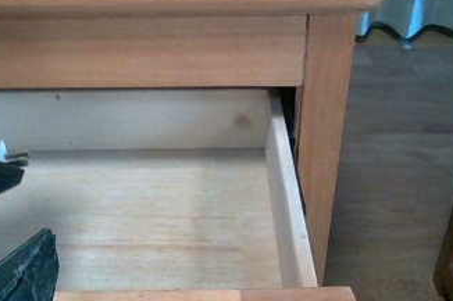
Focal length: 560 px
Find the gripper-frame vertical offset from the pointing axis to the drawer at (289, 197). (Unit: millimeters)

The gripper should go 168 millimeters down.

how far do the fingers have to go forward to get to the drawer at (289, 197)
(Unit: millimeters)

228 millimeters more.

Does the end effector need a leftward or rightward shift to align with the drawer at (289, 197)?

Pretty sure it's right.

